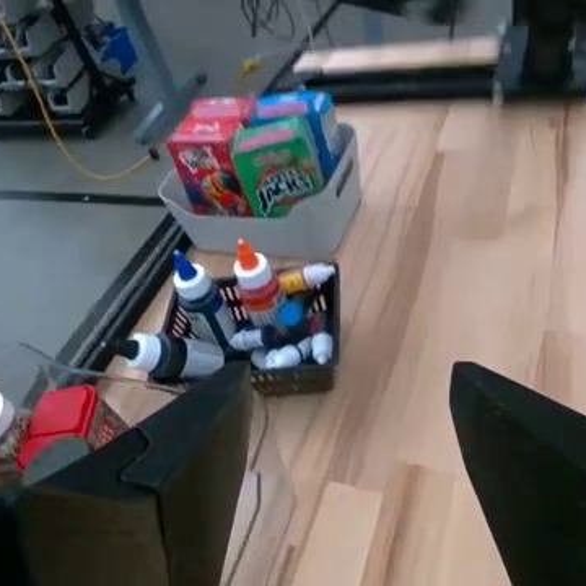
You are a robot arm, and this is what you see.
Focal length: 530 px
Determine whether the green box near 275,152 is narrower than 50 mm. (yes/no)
No

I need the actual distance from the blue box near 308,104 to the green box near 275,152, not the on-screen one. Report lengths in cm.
6.0 cm

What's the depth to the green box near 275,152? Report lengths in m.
0.496 m

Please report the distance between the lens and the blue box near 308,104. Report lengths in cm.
50.9 cm

